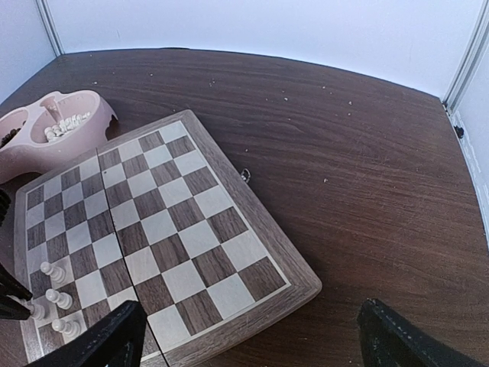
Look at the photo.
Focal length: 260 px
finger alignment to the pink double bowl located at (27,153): 13.2 inches left and 0.3 inches up
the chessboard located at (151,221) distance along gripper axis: 5.6 inches
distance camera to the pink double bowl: 11.5 inches
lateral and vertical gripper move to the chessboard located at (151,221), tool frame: 3.8 inches left and 1.8 inches down
